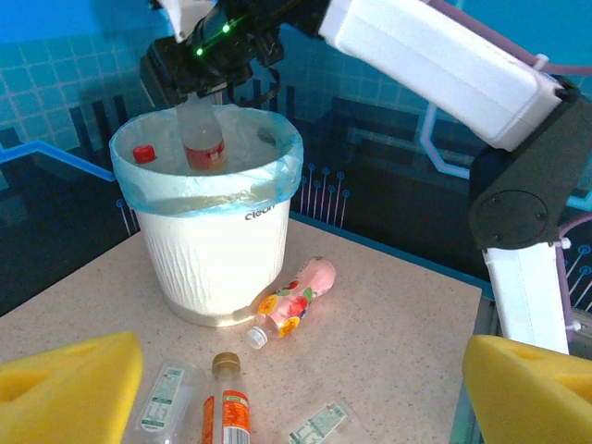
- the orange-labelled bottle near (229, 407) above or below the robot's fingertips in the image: below
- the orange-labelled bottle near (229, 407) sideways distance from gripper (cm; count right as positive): -9
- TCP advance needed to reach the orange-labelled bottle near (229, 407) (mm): 217
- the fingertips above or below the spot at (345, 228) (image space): below
